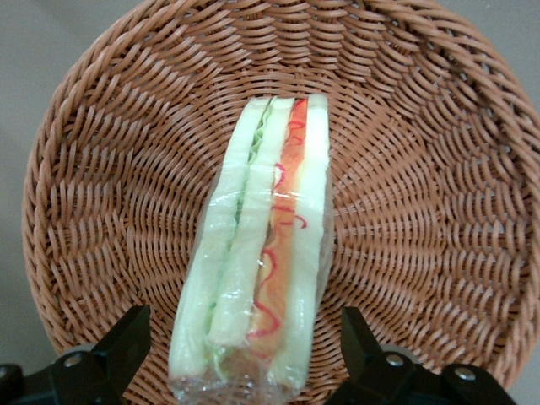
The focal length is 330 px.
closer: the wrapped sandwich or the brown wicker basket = the wrapped sandwich
